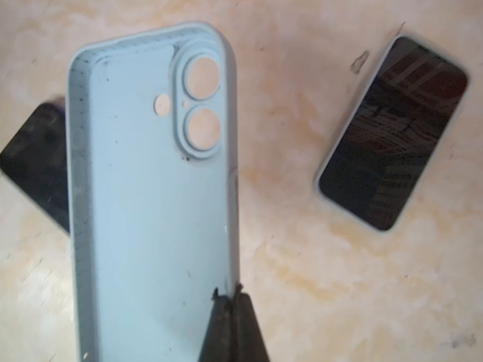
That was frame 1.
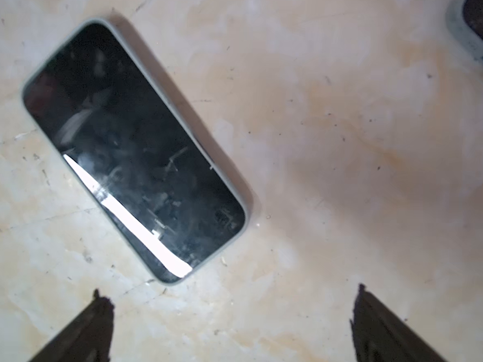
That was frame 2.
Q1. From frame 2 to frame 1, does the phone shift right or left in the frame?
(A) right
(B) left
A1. A

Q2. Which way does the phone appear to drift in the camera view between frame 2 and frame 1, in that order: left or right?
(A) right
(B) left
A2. A

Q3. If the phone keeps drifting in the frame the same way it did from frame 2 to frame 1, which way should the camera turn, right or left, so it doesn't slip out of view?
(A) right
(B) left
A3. A

